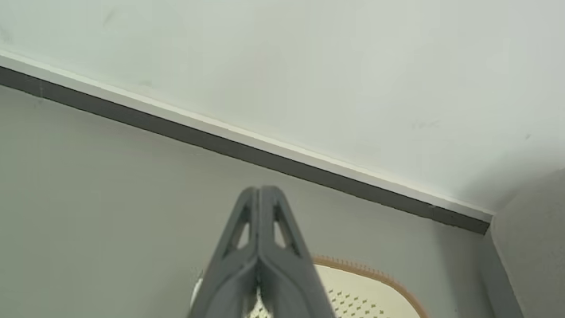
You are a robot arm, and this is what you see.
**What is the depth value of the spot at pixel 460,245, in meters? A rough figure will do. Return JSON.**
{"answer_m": 0.82}

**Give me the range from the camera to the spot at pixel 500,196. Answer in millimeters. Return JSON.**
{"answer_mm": 818}

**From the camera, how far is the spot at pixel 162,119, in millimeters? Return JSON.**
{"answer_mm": 688}

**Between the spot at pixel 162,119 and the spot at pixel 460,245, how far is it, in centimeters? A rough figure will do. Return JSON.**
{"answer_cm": 65}

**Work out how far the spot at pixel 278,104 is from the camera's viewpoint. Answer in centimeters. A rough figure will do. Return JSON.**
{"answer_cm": 68}

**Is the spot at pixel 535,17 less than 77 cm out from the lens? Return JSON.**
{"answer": true}

